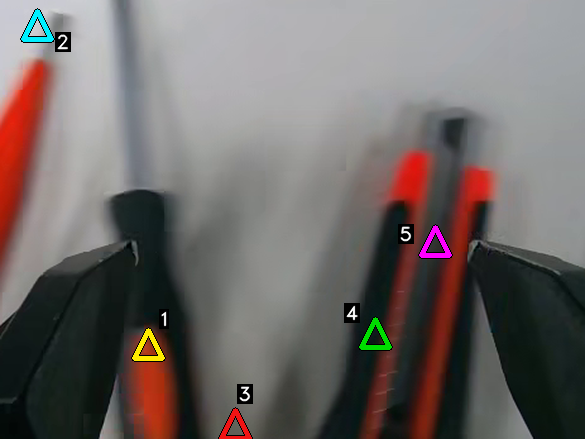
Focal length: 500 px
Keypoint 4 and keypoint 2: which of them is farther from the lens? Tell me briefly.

keypoint 2

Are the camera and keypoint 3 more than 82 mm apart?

Yep

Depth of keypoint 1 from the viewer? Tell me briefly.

Close to 116 mm.

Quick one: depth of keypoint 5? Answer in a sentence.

It's about 130 mm away.

